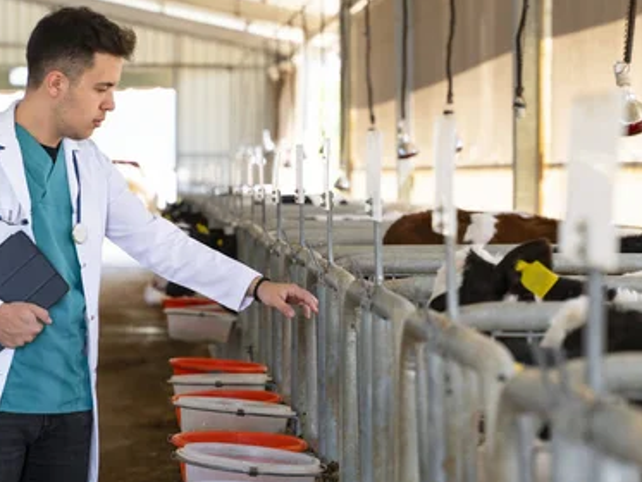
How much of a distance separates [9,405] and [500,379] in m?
1.45

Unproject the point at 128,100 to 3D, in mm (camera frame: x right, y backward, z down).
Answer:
(-3707, -28441, -2698)

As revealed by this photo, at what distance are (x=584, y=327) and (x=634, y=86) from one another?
5.21 meters

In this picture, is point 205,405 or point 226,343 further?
point 226,343

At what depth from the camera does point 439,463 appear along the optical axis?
2522mm

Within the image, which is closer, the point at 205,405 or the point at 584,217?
the point at 584,217

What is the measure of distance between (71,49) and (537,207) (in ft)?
21.6

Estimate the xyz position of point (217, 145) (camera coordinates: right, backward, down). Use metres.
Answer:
(-2.01, -28.81, -1.86)

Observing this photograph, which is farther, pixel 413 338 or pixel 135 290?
pixel 135 290

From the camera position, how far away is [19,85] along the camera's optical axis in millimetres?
27317

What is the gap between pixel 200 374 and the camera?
17.7ft

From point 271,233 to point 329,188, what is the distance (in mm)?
2425

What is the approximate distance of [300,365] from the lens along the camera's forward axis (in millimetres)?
5018

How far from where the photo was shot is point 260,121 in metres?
27.9

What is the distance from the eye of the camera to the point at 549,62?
9.40m

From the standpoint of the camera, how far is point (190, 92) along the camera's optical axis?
1121 inches

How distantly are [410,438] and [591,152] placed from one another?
4.59 feet

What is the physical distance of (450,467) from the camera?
243 cm

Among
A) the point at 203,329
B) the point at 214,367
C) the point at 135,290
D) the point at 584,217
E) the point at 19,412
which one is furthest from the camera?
the point at 135,290

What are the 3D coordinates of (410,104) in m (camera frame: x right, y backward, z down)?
(0.85, -14.08, -1.30)

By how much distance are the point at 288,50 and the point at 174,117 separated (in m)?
3.81

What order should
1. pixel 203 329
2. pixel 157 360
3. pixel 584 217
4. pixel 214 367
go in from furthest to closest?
1. pixel 157 360
2. pixel 203 329
3. pixel 214 367
4. pixel 584 217

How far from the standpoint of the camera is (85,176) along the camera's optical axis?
343 centimetres
